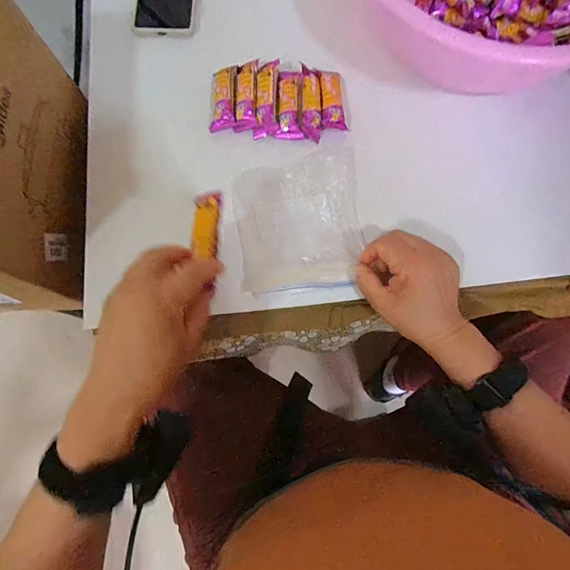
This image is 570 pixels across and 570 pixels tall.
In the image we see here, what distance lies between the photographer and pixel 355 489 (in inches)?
13.06

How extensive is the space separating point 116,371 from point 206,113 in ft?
1.059

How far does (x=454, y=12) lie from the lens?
444mm

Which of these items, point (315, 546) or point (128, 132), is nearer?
point (315, 546)

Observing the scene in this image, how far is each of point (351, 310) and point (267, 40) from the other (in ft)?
1.164

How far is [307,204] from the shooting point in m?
0.402

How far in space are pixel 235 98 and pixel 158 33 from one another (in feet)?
0.480

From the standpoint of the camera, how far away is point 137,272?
26.8 centimetres

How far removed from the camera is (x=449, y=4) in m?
0.443

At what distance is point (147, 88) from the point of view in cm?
43.7

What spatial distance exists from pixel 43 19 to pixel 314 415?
2.494 feet

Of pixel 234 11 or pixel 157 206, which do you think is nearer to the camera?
pixel 157 206

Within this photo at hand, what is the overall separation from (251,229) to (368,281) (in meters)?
0.138

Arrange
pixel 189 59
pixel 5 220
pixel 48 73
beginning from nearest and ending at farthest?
pixel 5 220 < pixel 48 73 < pixel 189 59

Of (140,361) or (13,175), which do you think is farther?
(13,175)

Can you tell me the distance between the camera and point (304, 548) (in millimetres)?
265

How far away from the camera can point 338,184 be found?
15.82 inches

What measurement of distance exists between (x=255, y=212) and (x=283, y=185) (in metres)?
0.044

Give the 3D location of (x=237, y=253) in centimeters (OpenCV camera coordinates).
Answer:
(-5.1, -3.3, 39.1)

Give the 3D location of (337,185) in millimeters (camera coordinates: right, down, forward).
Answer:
(58, -109, 402)

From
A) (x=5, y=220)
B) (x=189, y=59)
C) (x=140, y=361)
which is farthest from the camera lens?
(x=189, y=59)

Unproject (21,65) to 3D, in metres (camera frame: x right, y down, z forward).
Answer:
(-0.254, -0.211, 0.352)

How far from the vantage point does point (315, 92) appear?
42.0 centimetres
